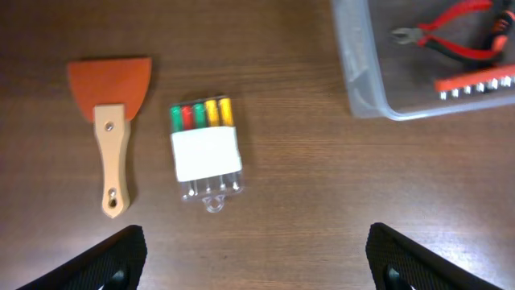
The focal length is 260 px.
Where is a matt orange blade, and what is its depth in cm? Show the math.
Location: (109, 81)
Opposite edges: (73, 92), (147, 88)
Apparent size = sqrt((147 - 73)**2 + (92 - 88)**2) = 74 px
True size ~ 8.8 cm
Depth = focal length * true size / apparent size = 260 * 8.8 / 74 = 30.9 cm
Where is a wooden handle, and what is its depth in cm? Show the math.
Location: (111, 124)
Opposite edges: (110, 105), (120, 212)
Apparent size = sqrt((120 - 110)**2 + (212 - 105)**2) = 107 px
True size ~ 12.3 cm
Depth = focal length * true size / apparent size = 260 * 12.3 / 107 = 29.9 cm
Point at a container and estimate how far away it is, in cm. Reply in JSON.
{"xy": [394, 71], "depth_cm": 30.7}
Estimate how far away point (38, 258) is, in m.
0.32
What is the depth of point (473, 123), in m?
0.30
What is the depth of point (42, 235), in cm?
31.4
